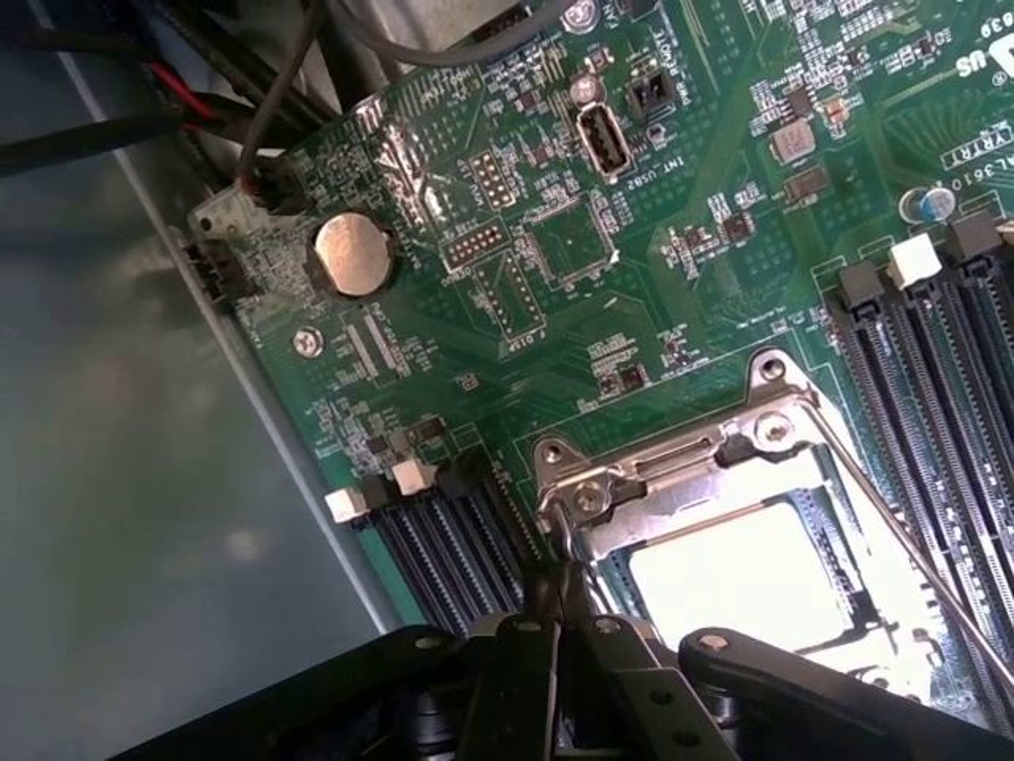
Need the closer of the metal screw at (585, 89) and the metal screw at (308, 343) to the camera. the metal screw at (585, 89)
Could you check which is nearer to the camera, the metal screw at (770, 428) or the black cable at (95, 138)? the black cable
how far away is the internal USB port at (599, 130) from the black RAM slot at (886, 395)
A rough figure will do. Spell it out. nine centimetres
